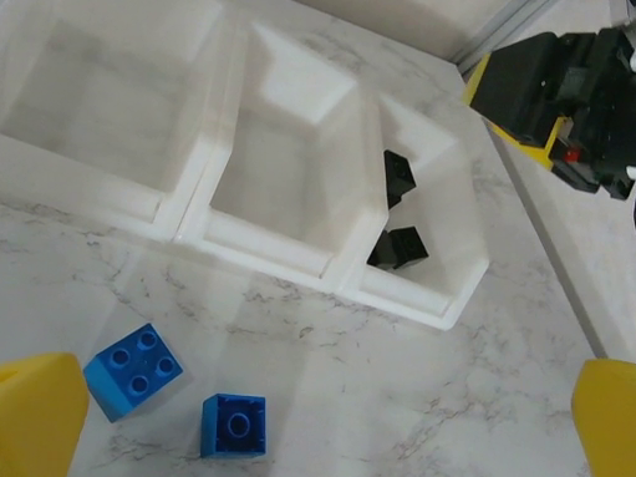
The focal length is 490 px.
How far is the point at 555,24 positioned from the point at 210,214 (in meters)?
0.63

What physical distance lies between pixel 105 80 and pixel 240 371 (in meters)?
0.23

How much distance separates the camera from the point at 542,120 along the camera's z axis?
26.6 cm

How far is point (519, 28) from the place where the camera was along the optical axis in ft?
2.36

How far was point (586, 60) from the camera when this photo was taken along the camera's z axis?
0.823 ft

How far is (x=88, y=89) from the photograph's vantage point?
34.4 centimetres

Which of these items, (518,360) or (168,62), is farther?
(518,360)

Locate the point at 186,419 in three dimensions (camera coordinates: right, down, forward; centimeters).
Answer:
(-7.6, 10.4, 28.2)

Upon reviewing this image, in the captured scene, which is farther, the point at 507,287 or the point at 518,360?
the point at 507,287

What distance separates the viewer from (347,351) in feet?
1.22

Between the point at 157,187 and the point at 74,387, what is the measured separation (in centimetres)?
26.2

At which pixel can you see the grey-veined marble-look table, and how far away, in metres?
[426, 406], 0.393 metres

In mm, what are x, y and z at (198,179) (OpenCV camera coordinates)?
(-70, -34, 287)

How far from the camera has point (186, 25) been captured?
1.186 ft

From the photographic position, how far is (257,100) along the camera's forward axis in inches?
16.49

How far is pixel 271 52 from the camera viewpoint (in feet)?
1.24

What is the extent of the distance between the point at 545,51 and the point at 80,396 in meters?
0.28

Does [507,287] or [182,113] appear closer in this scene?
[182,113]
